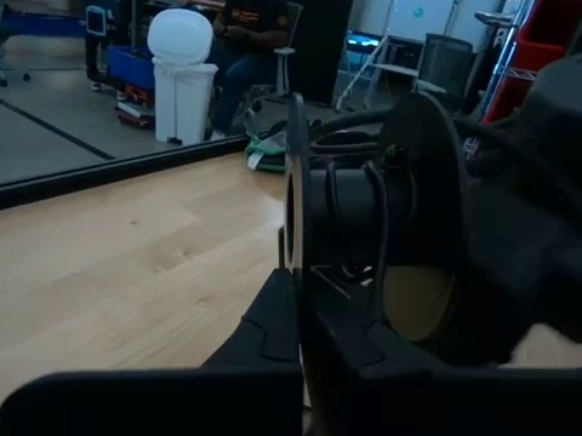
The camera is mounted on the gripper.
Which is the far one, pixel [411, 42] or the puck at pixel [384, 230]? Pixel [411, 42]
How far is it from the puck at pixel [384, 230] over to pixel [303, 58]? Approx. 3.62 m
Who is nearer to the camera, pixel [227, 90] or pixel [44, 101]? Pixel [227, 90]
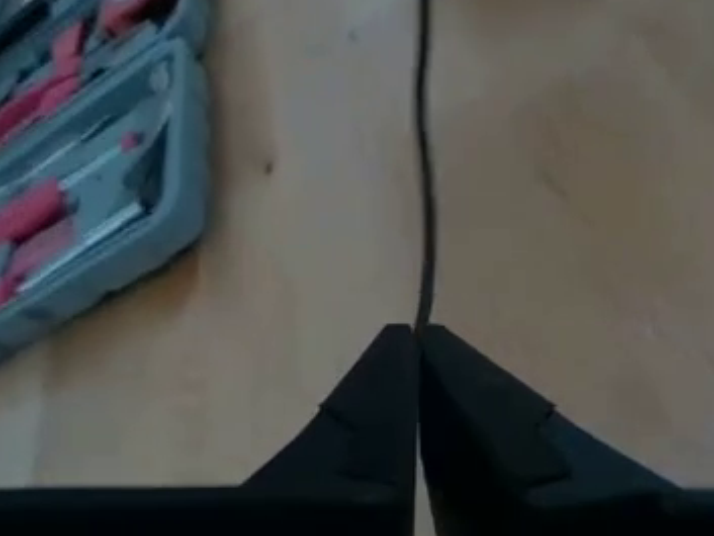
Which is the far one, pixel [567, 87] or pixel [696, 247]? Pixel [567, 87]
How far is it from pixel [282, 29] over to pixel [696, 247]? Approx. 0.22 m
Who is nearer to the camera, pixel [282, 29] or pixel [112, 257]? Pixel [112, 257]
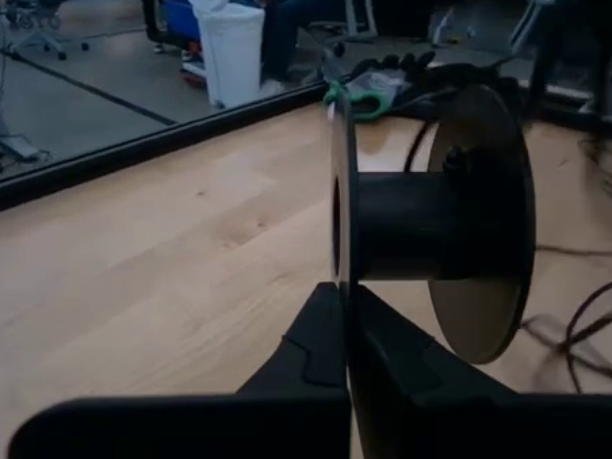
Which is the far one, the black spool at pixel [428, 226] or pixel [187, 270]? Pixel [187, 270]
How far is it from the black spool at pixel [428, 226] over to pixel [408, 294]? Approx. 0.18 m
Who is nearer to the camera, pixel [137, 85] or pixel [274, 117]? Pixel [274, 117]
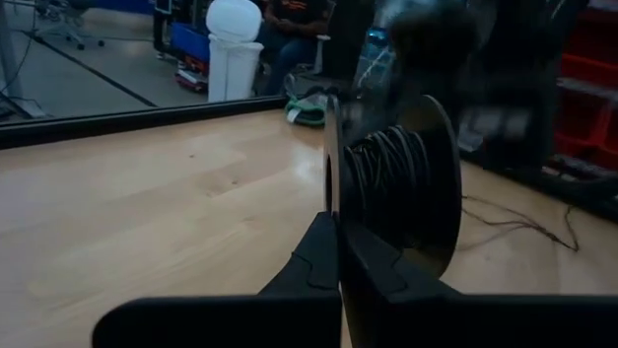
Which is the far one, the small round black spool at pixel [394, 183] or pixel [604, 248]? Pixel [604, 248]
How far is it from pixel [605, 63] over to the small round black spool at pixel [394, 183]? Approx. 1.87 m
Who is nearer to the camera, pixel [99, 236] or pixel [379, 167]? Pixel [379, 167]
